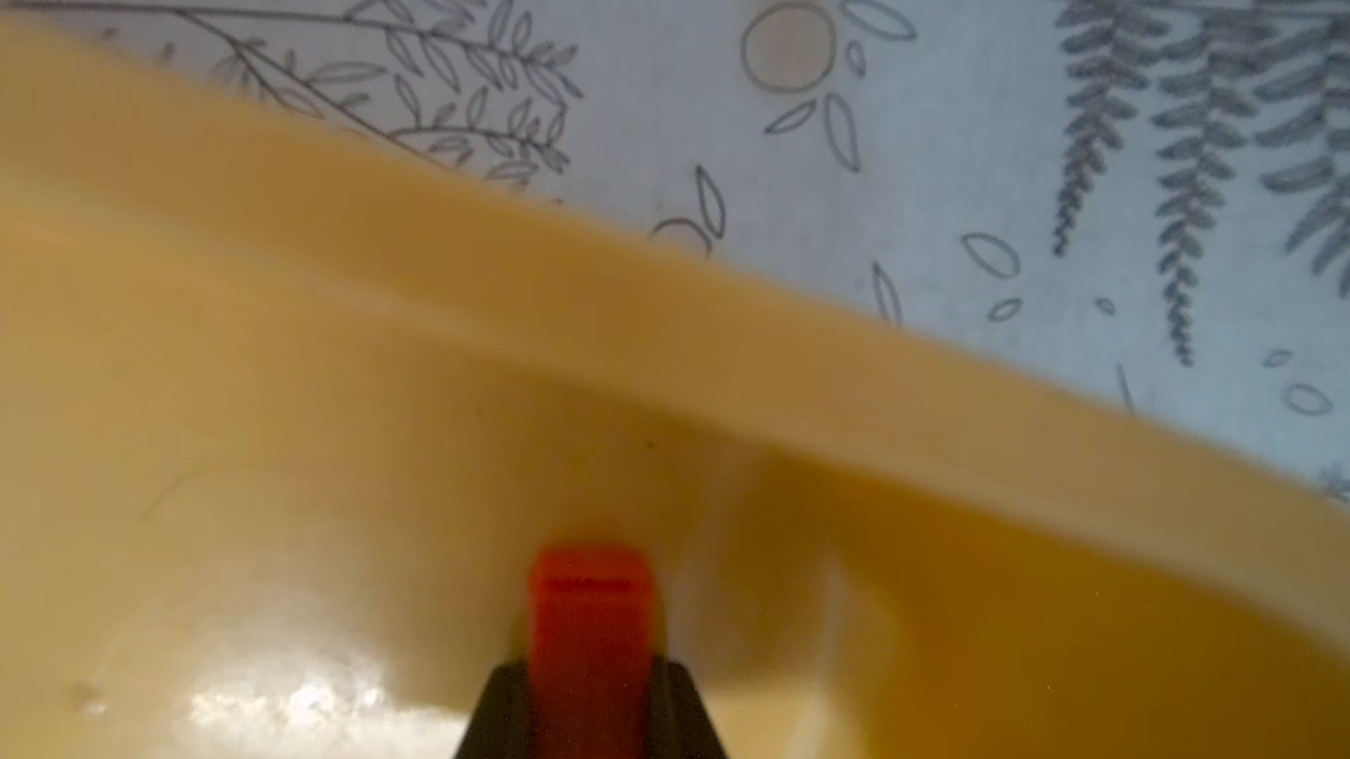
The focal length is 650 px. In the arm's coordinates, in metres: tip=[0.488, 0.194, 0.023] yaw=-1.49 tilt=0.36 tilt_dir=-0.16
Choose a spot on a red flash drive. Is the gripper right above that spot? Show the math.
Red flash drive: at (592, 584)
Spot straight below the gripper: (591, 698)
Gap right in the picture ≈ 0.000 m
Gap up in the picture ≈ 0.020 m
Picture right, in the arm's axes = (cos(yaw), sin(yaw)) = (cos(-1.49), sin(-1.49)) = (0.081, -0.997)
Picture up, in the arm's axes = (-sin(yaw), cos(yaw)) = (0.997, 0.081)
Move = gap right × picture right + gap up × picture up = 0.000 × (0.081, -0.997) + 0.020 × (0.997, 0.081) = (0.020, 0.002) m
Target = tip + move = (0.488, 0.194) + (0.020, 0.002) = (0.508, 0.196) m
Distance to move = √(0.020² + 0.002²) = 0.02010 m
Lined up (within 0.02 m)? 0.02010 ≥ 0.02, so no
